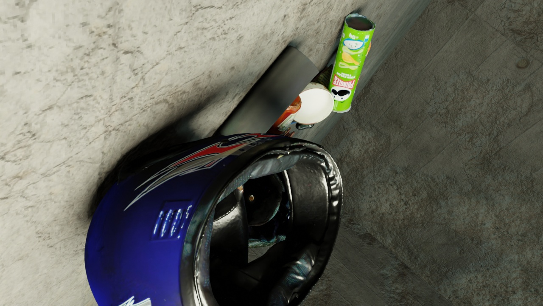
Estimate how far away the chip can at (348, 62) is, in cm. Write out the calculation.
Opposite edges: (362, 15), (338, 113)
Actual size parallel to the image plane ≈ 24.0 cm
Size in pixels = √((362 - 338)² + (113 - 15)²) = 101 px
Focal length ≈ 390 px
Depth = focal length × actual size / size in pixels = 390 × 24.0 / 101 = 92.7 cm
